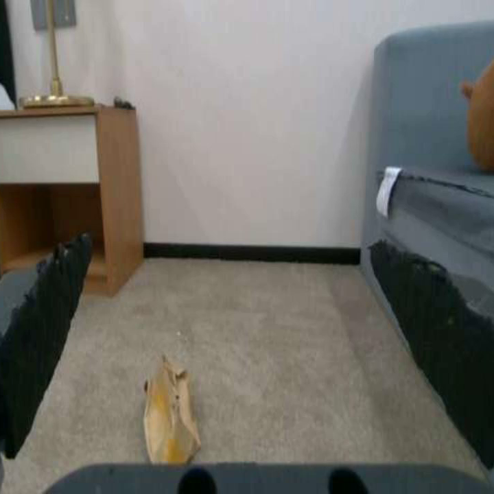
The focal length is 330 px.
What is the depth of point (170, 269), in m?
1.258
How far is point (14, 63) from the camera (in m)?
1.308
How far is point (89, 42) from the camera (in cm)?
125.8
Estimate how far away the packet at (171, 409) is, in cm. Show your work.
Real span: about 8.9 cm
Opposite edges: (143, 413), (192, 407)
Apparent span = sqrt((192 - 143)^2 + (413 - 407)^2) = 49 px
Depth = focal length * real span / apparent span = 330 * 8.9 / 49 = 59.9 cm
